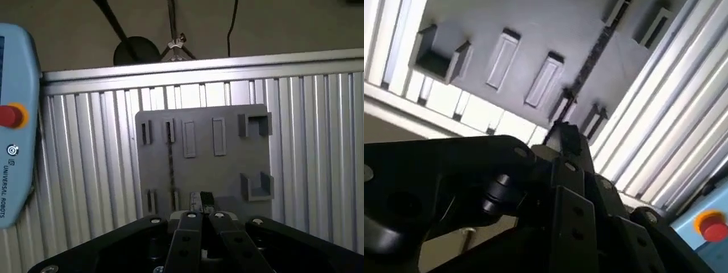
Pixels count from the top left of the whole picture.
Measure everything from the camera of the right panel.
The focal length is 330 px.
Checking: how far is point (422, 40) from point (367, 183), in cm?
25.0 cm

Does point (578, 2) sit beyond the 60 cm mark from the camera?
no

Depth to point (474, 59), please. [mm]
332 mm

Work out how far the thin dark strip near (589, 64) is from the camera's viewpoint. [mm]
329 mm

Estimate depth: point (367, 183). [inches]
2.8 in

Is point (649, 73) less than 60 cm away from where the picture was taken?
yes

